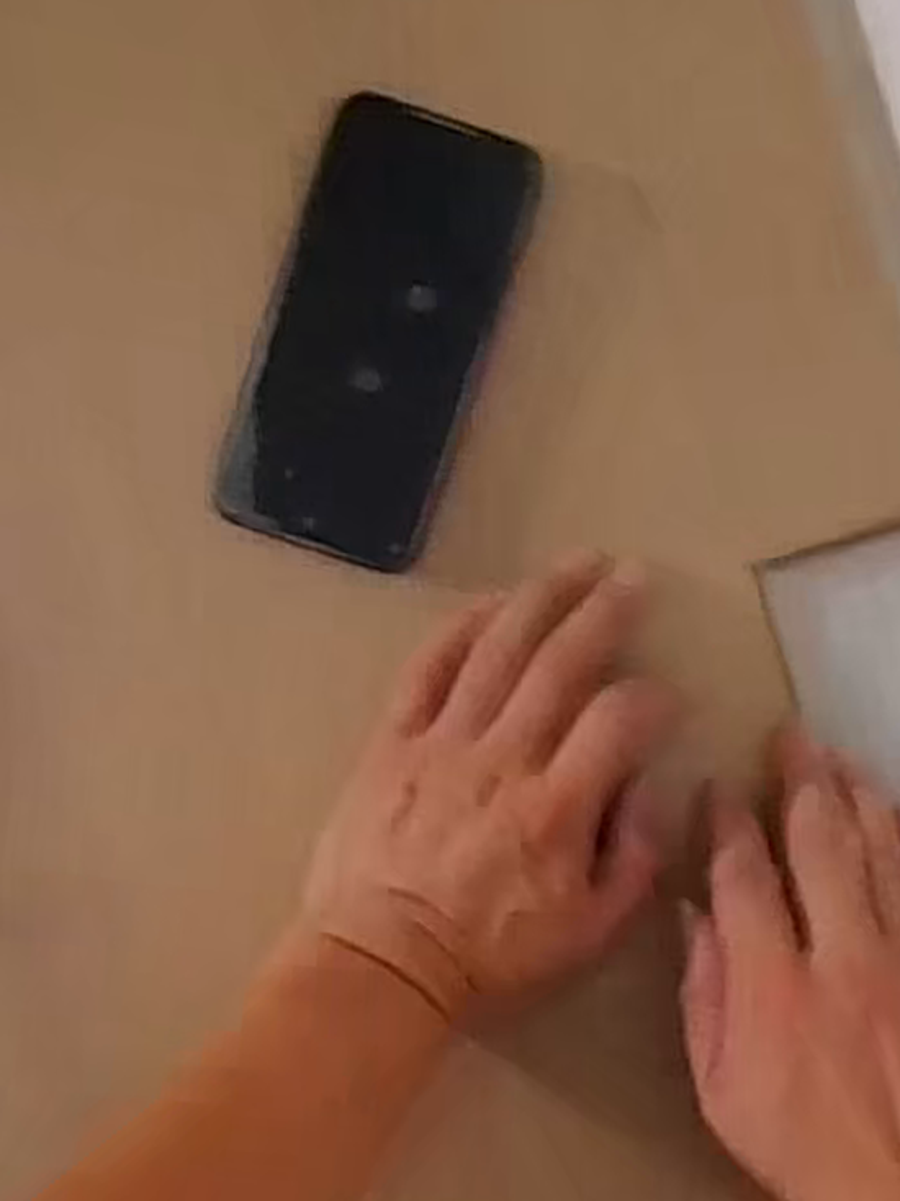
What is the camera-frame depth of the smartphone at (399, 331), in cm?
44.5
